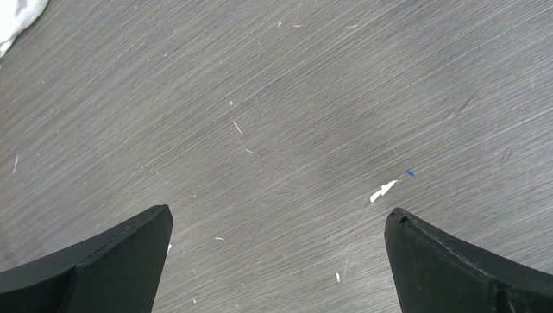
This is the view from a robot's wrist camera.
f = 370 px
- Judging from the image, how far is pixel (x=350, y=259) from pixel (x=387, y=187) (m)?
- 0.074 meters.
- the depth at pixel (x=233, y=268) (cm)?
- 37.5 centimeters.
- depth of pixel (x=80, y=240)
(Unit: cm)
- 44.1 centimeters.
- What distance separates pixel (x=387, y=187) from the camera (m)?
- 0.322 meters.
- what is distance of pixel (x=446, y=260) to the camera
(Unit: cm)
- 9.3 centimeters.
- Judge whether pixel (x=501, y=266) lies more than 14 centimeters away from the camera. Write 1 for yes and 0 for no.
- 0
